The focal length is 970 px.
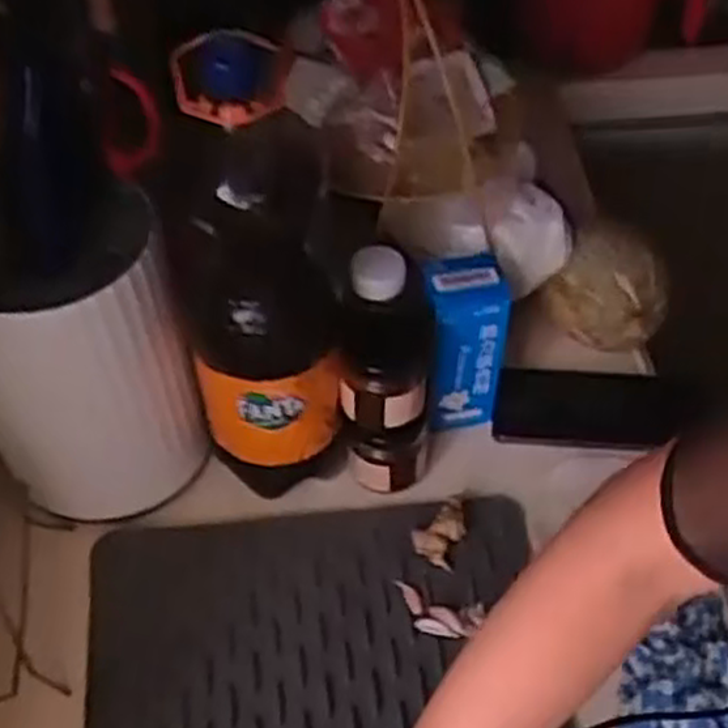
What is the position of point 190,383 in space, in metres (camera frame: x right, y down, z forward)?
(-0.117, 0.017, 0.677)

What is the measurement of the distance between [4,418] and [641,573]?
0.474 meters

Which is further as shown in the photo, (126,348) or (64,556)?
(64,556)

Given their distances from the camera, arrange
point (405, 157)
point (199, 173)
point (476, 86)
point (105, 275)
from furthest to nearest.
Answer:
point (476, 86)
point (405, 157)
point (105, 275)
point (199, 173)

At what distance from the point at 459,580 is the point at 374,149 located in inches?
11.96

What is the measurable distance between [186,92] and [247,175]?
2.00 inches

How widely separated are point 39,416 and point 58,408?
17mm

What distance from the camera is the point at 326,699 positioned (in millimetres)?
628

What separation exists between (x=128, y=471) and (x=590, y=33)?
2.299 ft

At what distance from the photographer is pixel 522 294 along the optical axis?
0.818 meters

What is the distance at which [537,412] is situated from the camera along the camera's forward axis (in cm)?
85.3

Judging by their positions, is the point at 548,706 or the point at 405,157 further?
the point at 405,157

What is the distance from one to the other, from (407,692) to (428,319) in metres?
0.265

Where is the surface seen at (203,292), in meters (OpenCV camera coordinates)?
(-0.095, -0.038, 0.603)

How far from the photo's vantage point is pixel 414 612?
26.50 inches

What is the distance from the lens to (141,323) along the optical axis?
25.15 inches

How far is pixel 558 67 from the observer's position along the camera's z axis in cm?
117.0

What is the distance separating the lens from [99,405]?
0.679 metres

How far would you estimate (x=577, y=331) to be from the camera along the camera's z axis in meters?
0.814

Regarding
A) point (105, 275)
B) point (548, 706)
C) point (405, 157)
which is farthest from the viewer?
point (405, 157)

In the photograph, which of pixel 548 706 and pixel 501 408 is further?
pixel 501 408

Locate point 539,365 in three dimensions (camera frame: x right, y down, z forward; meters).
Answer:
(0.150, 0.005, 0.839)

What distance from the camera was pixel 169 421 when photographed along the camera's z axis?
0.690 metres
